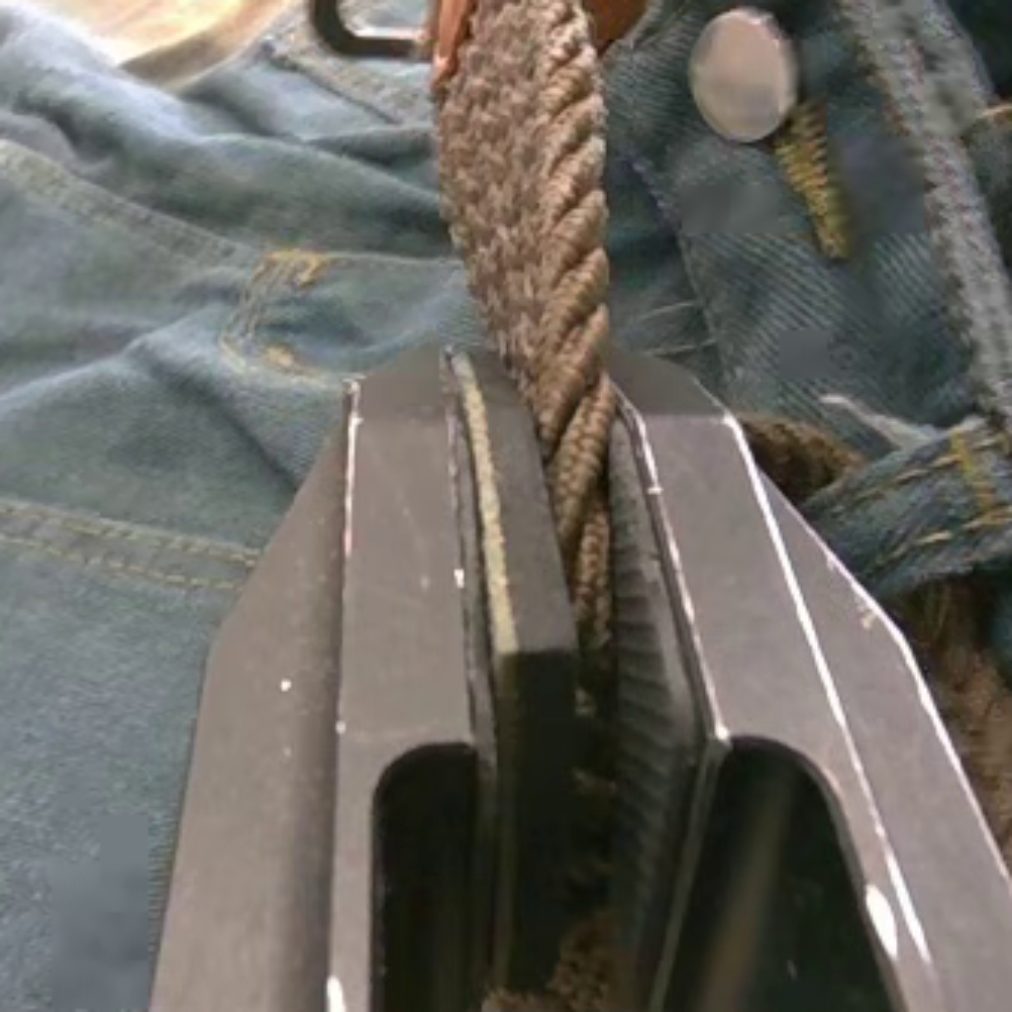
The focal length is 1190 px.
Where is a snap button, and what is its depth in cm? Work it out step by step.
Location: (746, 59)
Opposite edges: (743, 10), (743, 140)
Span in pixels = 140 - 10 = 130 px
Actual span ~ 1.5 cm
Depth = focal length * actual span / span in pixels = 1190 * 1.5 / 130 = 13.7 cm
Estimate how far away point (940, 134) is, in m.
0.112
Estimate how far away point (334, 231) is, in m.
0.278
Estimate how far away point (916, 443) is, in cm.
10.2
